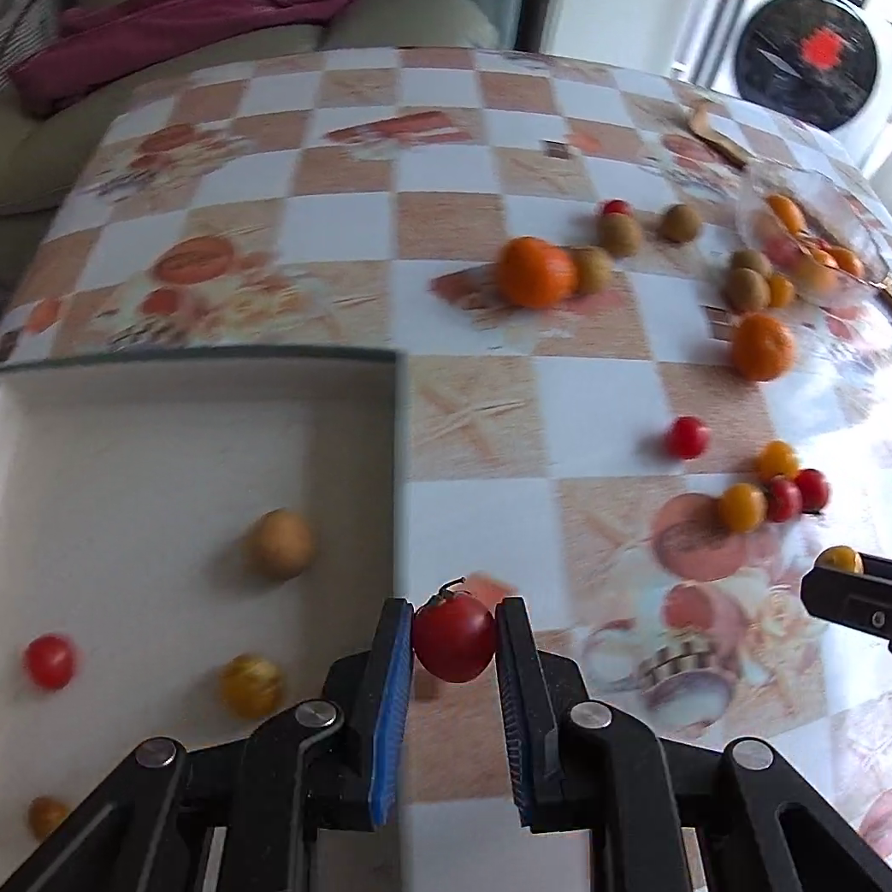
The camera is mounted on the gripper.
Query: left or right: which way does the red cherry tomato at pixel (689, 436) go to reach the small red tomato at pixel (451, 629)?
Result: left
Query: For reaching the red cherry tomato at pixel (689, 436), does the small red tomato at pixel (451, 629) go up or down in the picture?
Result: up
Query: Measured from the camera, is the small red tomato at pixel (451, 629) farther or closer than the tan round fruit at pixel (280, 544)?
Result: closer
Query: If the tan round fruit at pixel (280, 544) stays put, which way does the small red tomato at pixel (451, 629) go to reach it, right or left?
Result: left
